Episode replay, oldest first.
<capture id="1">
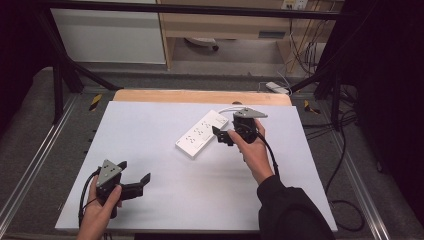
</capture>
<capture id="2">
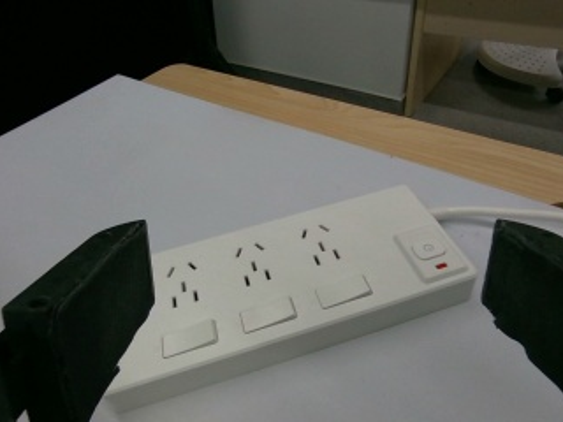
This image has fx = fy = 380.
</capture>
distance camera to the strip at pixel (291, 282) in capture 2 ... 223 millimeters
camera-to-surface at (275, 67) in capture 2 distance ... 1609 millimeters
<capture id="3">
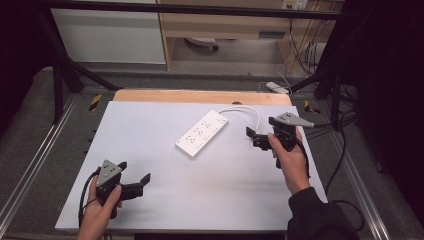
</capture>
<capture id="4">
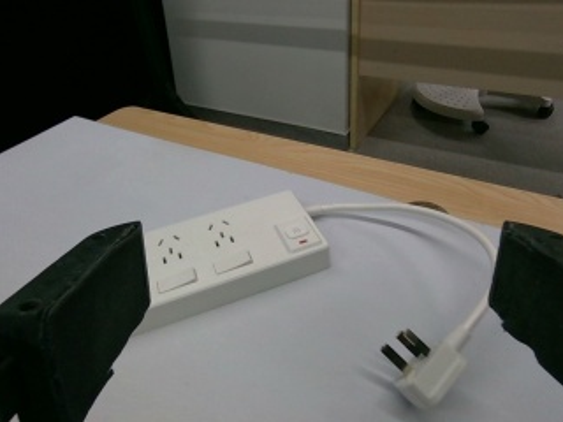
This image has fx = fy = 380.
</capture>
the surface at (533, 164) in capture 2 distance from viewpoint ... 338 millimeters
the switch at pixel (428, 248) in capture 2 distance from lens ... 227 millimeters
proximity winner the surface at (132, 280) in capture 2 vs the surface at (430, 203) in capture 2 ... the surface at (132, 280) in capture 2
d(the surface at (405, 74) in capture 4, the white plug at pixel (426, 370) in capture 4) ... 1336 millimeters
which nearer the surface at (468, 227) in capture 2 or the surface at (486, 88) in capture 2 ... the surface at (468, 227) in capture 2
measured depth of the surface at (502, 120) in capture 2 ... 1371 millimeters
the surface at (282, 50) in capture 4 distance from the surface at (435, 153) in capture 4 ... 729 millimeters
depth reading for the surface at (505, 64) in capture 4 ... 1187 millimeters
